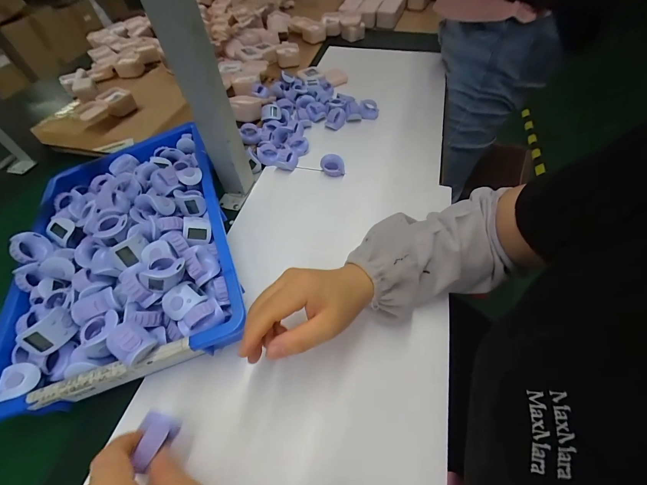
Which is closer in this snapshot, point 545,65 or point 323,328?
point 323,328

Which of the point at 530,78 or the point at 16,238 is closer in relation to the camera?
the point at 16,238

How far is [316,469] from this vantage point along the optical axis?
0.275m

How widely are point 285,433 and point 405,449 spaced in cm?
11.6

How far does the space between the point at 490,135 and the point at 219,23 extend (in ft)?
2.743

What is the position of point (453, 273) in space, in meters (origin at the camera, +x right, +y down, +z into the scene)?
(0.138, 0.033, 0.319)

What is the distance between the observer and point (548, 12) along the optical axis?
512 millimetres

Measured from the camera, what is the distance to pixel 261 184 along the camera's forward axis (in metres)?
0.508

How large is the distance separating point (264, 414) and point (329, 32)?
98.6 centimetres

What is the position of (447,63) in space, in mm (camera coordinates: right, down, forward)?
(286, -413, 695)

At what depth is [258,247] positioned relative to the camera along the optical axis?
0.548 meters

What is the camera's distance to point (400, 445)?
288 mm

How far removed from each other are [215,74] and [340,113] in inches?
10.77

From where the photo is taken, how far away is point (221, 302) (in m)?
0.318

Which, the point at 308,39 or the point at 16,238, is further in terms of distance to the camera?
the point at 308,39

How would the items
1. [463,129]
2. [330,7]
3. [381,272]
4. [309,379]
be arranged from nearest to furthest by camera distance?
1. [381,272]
2. [309,379]
3. [463,129]
4. [330,7]

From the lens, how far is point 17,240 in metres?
0.349

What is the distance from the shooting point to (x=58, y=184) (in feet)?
1.549

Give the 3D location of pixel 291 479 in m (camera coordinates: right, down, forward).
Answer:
(-0.029, 0.212, 0.269)

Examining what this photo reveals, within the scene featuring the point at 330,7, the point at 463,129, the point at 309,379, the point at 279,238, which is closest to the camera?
the point at 309,379

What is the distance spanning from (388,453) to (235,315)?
196mm

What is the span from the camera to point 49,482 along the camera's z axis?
109.6 cm

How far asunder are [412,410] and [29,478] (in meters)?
1.543
